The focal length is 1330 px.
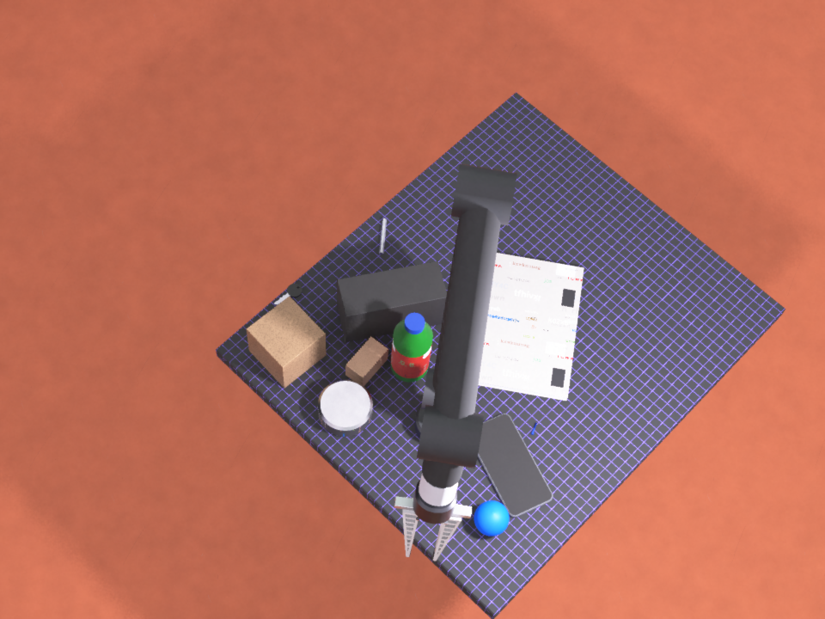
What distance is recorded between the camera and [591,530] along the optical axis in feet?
9.348

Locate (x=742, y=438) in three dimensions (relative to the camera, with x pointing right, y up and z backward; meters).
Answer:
(0.732, -0.285, -2.962)

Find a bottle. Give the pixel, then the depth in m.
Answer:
(411, 348), 2.013 m

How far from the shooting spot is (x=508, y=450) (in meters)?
2.065

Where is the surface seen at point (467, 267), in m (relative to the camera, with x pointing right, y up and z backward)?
(0.061, 0.047, -1.496)

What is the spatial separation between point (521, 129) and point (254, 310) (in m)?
0.943

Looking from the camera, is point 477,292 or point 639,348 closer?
point 477,292

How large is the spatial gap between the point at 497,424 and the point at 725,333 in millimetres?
418

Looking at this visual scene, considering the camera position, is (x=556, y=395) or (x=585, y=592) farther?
(x=585, y=592)

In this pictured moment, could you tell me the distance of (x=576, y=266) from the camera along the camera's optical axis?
2211 mm

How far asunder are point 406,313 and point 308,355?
16.7 cm

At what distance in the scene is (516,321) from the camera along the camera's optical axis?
7.090 ft

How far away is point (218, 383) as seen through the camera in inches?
116.30

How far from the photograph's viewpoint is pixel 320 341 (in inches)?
81.40

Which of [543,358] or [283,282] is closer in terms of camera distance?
[543,358]

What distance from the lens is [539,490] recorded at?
2.039 meters

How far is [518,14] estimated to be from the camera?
11.340ft

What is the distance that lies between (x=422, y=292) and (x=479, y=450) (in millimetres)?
260
